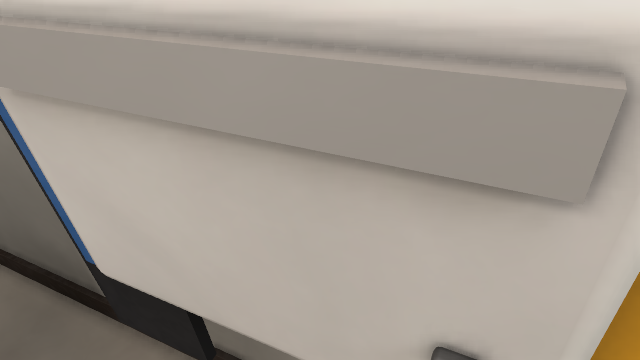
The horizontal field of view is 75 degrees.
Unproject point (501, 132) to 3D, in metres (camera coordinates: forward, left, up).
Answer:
(0.168, -0.073, 0.019)

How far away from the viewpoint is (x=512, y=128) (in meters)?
0.17

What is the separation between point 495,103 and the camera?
0.16m

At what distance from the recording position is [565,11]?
0.493ft

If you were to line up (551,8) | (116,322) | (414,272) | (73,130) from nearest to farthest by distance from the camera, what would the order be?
(551,8)
(414,272)
(73,130)
(116,322)

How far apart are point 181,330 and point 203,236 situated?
1.173 feet

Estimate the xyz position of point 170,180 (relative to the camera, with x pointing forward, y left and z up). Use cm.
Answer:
(32.2, 11.5, 0.0)

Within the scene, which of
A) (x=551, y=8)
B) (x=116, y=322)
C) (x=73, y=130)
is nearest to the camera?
(x=551, y=8)

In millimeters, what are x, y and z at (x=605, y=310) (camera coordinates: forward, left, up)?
(215, -147, -67)

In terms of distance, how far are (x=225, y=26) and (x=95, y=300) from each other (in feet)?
4.74

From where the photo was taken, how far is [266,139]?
229mm

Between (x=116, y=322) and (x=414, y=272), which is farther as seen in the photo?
(x=116, y=322)

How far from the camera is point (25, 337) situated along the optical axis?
4.549 ft

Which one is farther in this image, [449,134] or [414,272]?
[414,272]

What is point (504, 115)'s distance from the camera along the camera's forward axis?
0.16 metres

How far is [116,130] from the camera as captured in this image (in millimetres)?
316

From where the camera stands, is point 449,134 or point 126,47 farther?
point 126,47

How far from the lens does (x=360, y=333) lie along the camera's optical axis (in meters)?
0.33

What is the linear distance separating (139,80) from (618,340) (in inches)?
14.07

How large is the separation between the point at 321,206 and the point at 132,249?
257 millimetres

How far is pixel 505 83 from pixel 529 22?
0.02 metres

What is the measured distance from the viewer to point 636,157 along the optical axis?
16.5cm

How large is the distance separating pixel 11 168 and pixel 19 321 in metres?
0.64
